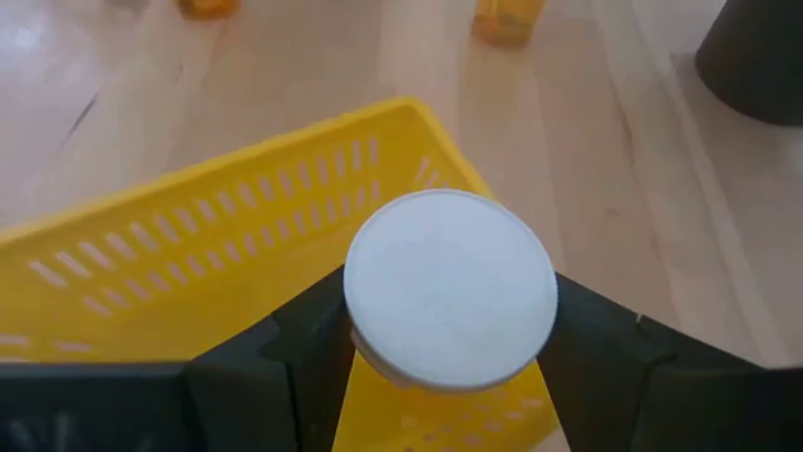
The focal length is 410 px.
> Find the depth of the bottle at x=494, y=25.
25.0 cm
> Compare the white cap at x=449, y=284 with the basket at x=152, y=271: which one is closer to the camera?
the white cap
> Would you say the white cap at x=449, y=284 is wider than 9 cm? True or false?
false
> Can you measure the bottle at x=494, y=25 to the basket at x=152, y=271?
22.8 cm
